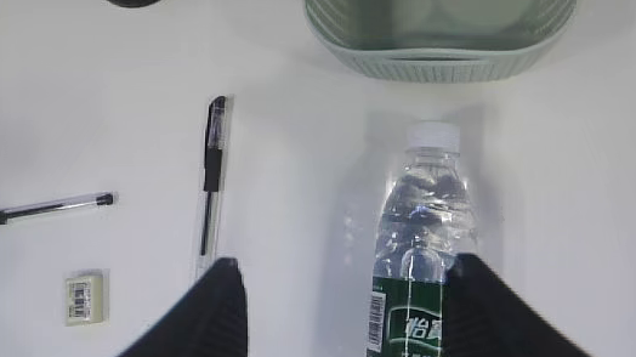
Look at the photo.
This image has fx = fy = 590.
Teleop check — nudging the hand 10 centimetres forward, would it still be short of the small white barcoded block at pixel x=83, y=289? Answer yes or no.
Yes.

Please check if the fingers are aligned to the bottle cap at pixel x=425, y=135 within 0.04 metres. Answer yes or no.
No.

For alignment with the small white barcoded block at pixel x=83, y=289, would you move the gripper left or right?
For the small white barcoded block at pixel x=83, y=289, it's left.

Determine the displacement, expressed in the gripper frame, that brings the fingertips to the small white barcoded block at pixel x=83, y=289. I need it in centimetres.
Using the gripper's own axes, the move from the fingertips to the small white barcoded block at pixel x=83, y=289 is 17.0 centimetres to the left, 18.2 centimetres down and 23.5 centimetres forward.

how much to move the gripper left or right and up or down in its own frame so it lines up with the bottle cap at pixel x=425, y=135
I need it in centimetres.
To center the bottle cap at pixel x=425, y=135 on the tool axis, the gripper moves 5.5 centimetres to the right and 6.6 centimetres down.

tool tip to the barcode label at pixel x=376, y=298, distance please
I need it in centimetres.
22.3 centimetres from the fingertips.

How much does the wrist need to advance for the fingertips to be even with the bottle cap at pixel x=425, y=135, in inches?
8.8 inches more.

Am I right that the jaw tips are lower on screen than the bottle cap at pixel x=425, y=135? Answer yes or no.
Yes.

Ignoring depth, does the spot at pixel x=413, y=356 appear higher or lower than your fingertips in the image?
The spot at pixel x=413, y=356 is lower in the image.

